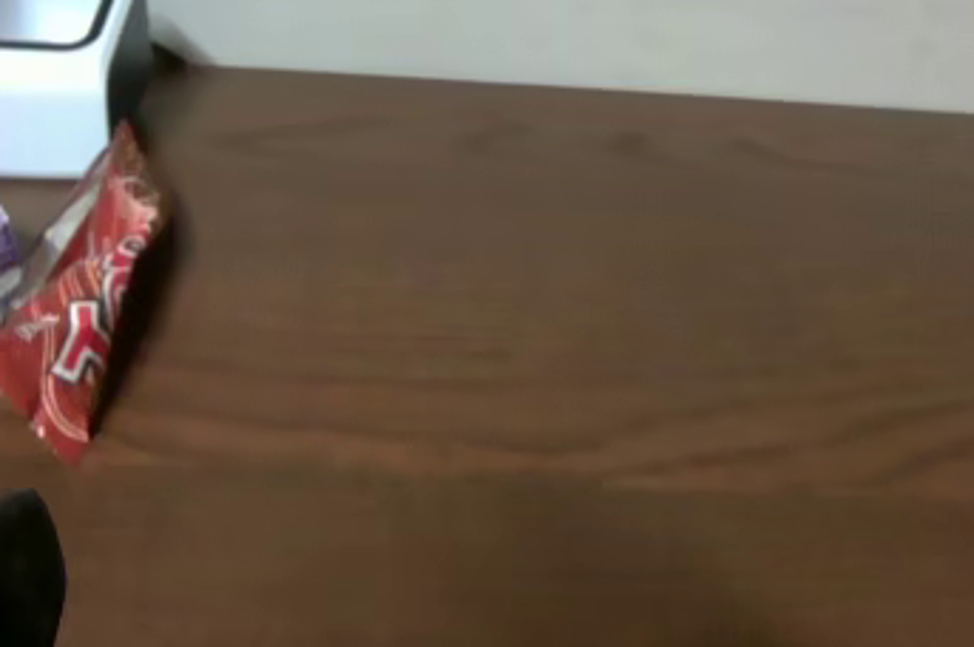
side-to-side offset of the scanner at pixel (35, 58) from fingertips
230 mm to the left

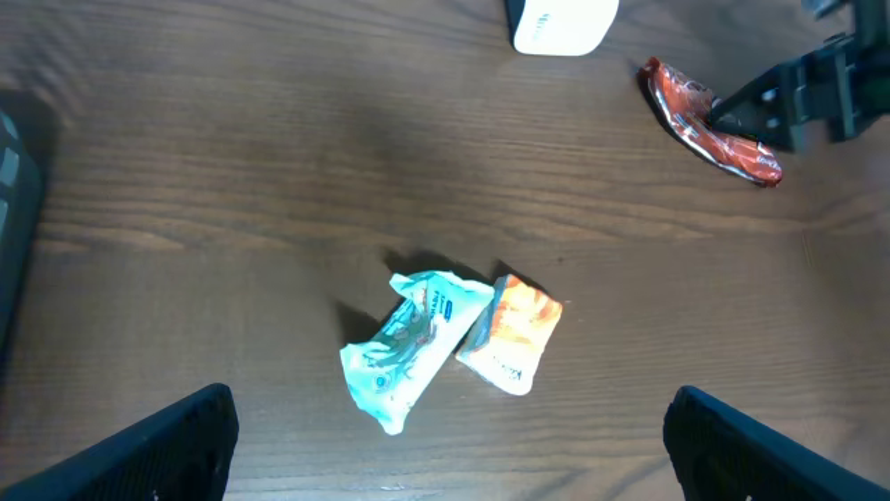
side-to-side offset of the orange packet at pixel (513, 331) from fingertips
46 mm to the right

